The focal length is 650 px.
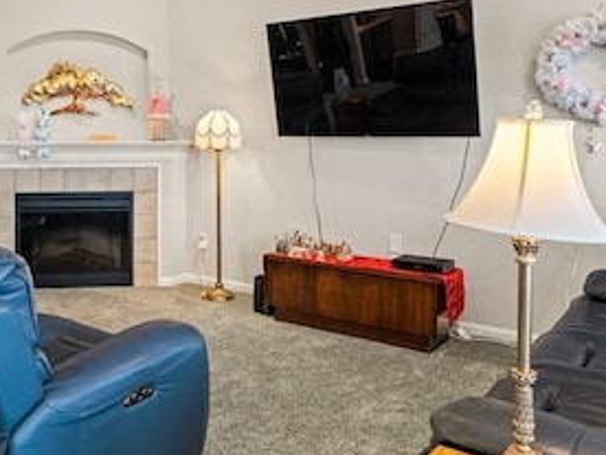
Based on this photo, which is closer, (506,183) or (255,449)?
(506,183)

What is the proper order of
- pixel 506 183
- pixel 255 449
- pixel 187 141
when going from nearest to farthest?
pixel 506 183, pixel 255 449, pixel 187 141

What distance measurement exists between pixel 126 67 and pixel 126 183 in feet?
3.48

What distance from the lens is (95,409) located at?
6.10ft

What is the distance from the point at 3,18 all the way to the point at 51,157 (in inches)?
50.5

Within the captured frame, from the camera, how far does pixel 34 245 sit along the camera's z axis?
5221 millimetres

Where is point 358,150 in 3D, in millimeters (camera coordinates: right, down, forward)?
(367, -561, 4663)

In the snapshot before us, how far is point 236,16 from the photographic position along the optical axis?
5024mm

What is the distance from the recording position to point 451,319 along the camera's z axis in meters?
4.21

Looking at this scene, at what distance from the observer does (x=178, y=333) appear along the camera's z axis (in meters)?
2.18

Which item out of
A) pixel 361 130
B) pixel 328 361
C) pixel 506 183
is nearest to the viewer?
pixel 506 183

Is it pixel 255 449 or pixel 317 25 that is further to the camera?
pixel 317 25

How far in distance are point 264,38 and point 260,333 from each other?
2252mm

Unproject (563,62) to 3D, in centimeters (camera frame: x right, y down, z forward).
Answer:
(144, -95, 386)

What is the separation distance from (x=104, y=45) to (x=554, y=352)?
171 inches

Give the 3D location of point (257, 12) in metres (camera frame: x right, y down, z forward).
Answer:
(-0.37, -1.70, 4.92)

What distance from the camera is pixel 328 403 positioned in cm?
322

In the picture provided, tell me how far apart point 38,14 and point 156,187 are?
1.81 m

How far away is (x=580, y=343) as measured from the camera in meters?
2.74

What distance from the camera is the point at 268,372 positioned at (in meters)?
3.56

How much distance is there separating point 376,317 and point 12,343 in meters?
2.81

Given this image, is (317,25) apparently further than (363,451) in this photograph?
Yes

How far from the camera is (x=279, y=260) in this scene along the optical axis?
4.48 meters
